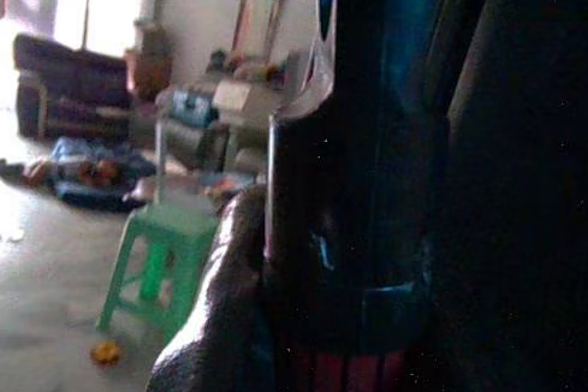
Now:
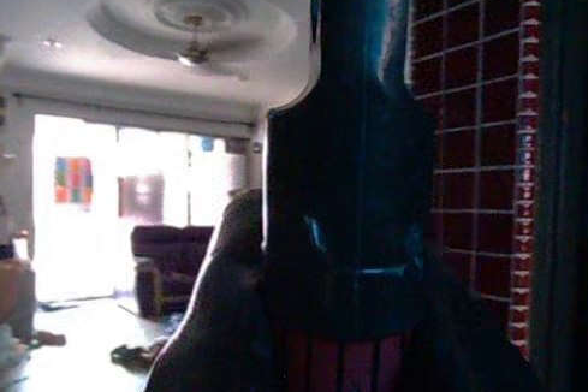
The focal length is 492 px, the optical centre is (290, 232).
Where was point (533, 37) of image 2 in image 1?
out of view
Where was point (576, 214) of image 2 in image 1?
[438, 88]
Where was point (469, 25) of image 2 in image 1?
out of view
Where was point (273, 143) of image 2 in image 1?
on the gripper
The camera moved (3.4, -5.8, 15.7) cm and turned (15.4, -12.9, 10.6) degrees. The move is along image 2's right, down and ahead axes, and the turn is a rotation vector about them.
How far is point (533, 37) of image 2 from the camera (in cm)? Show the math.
Match in image 1: out of view, so can't triangulate
Estimated depth ~ 56.0 cm
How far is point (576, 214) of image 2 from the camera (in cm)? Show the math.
Match in image 1: (438, 88)
Lens distortion: small
Without the rotation = (438, 88) rotated by (-15.4, 12.9, -10.6) degrees = (539, 181)
Parallax in x = 539 - 576 = -37 px
Pixels from centre = 539 - 290 = 249 px
Depth = (focal length * move right - pixels from centre * move ahead) / parallax = (492 * 3.4 - 249 * 15.7) / (-37) = (1672.8 - 3909.3) / (-37) = -2236.5 / (-37) = 60.4 cm
